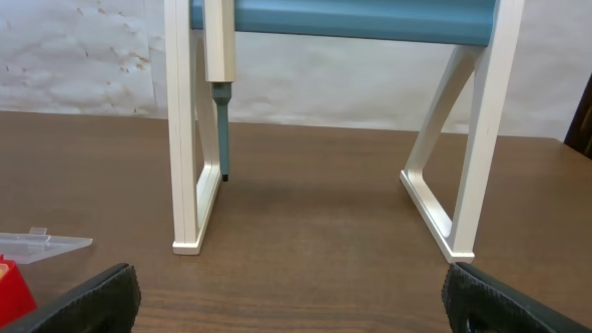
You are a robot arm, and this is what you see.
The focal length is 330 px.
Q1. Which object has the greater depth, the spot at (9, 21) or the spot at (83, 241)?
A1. The spot at (9, 21).

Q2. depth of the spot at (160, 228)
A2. About 14 in.

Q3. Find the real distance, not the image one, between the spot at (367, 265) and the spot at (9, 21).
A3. About 27 in.

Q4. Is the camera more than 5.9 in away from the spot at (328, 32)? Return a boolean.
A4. True

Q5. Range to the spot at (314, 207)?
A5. About 16 in.

